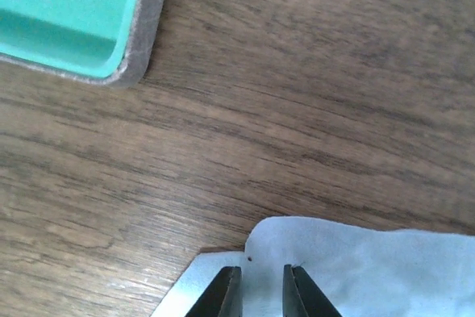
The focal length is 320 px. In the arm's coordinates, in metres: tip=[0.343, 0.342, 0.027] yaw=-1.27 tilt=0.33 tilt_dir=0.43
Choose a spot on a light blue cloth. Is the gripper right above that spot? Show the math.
Light blue cloth: at (429, 296)
Where the gripper would land: (262, 274)
Offset right in the image ≈ 0.054 m
Offset up in the image ≈ -0.006 m
Image right, in the arm's axes = (cos(yaw), sin(yaw)) = (cos(-1.27), sin(-1.27)) = (0.296, -0.955)
Image up, in the arm's axes = (-sin(yaw), cos(yaw)) = (0.955, 0.296)
Move = offset right · image right + offset up · image up = 0.054 · (0.296, -0.955) + (-0.006) · (0.955, 0.296) = (0.010, -0.053) m
Target = tip + move = (0.343, 0.342) + (0.010, -0.053) = (0.353, 0.289) m
Length of the move = √(0.010² + (-0.053)²) = 0.054 m
Lined up (within 0.02 m)? 0.054 ≥ 0.02, so no
